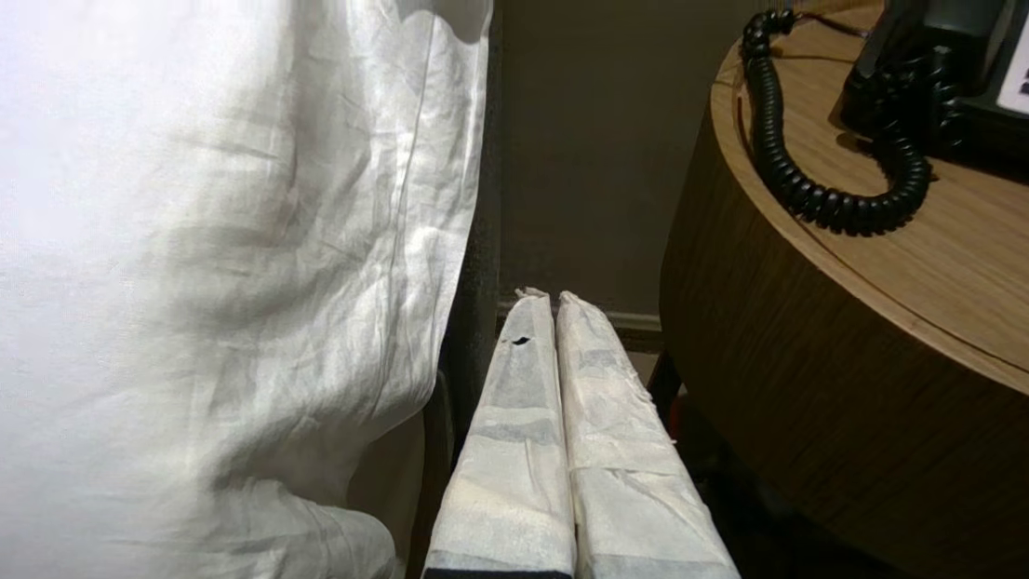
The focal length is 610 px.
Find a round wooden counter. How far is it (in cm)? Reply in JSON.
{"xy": [830, 391], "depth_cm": 29.2}
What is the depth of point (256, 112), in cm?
22.6
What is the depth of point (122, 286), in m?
0.184
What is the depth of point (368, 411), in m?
0.255
